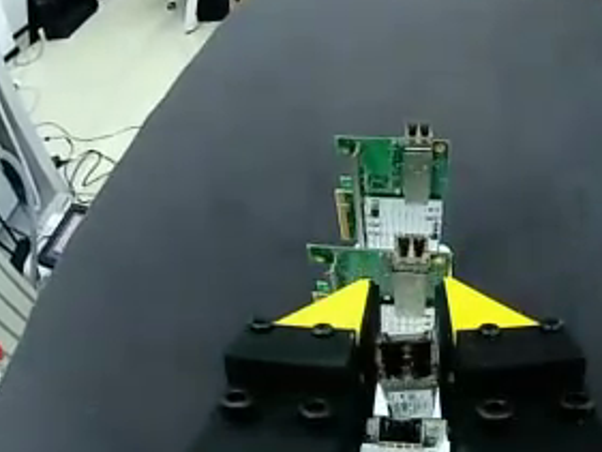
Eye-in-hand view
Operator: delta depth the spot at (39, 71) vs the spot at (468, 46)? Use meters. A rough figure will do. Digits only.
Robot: 1.96
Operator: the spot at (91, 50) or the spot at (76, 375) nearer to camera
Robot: spot at (76, 375)
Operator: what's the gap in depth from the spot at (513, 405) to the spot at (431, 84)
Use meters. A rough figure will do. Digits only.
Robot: 0.44
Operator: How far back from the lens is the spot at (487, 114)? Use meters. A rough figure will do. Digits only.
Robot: 0.45
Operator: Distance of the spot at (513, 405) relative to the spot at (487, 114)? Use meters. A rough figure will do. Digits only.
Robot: 0.45
